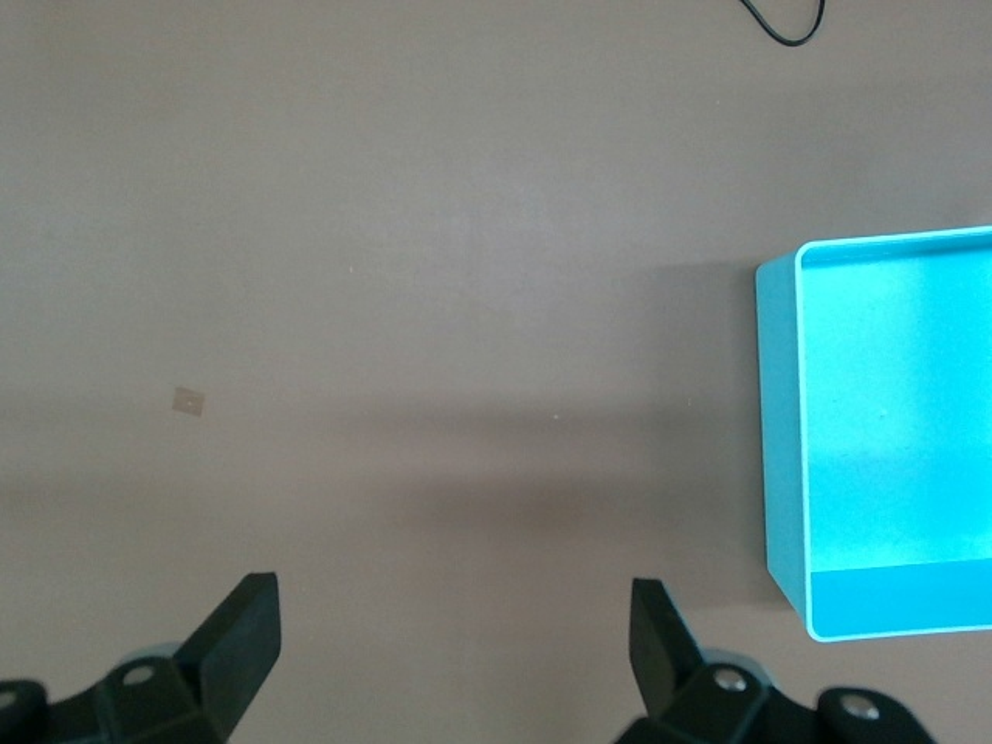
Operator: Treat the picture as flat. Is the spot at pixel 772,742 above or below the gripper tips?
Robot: below
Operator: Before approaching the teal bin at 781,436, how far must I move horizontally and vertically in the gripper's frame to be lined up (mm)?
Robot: right by 253 millimetres, down by 33 millimetres
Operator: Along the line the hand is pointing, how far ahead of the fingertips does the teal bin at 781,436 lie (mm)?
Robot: ~339 millimetres
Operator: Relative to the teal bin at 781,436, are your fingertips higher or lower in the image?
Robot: lower
